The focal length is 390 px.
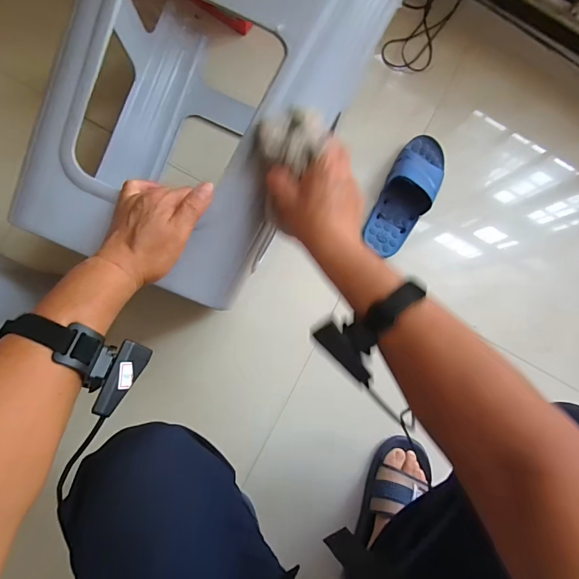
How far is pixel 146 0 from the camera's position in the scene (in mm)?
608

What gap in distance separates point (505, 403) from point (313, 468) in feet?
1.819

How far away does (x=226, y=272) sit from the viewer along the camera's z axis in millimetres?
481

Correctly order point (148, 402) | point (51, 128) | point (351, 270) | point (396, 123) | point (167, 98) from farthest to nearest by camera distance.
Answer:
point (396, 123), point (167, 98), point (148, 402), point (51, 128), point (351, 270)

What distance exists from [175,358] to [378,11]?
617 millimetres

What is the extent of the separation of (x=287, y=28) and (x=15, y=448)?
1.583ft

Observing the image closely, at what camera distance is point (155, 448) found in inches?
16.83

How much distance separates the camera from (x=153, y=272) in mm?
388

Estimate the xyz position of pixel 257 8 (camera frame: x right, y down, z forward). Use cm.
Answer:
(-3.6, -32.3, 45.4)

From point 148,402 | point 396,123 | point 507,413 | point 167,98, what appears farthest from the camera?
point 396,123

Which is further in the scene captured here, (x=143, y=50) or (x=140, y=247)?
(x=143, y=50)

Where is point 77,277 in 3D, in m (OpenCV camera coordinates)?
(-0.189, -0.011, 0.351)

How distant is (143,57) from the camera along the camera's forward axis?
0.743 metres

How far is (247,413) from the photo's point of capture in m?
0.747

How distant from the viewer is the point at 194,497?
1.383 feet

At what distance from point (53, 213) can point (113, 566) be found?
1.220 feet

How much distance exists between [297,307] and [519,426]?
0.495 meters

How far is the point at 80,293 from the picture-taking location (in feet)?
1.110

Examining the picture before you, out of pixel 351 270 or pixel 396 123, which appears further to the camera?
pixel 396 123

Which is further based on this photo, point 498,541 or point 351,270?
point 351,270

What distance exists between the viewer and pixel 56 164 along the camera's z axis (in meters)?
0.451

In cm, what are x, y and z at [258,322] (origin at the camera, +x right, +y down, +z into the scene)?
(-5.9, 6.3, 74.8)

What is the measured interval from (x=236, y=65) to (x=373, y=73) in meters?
0.565
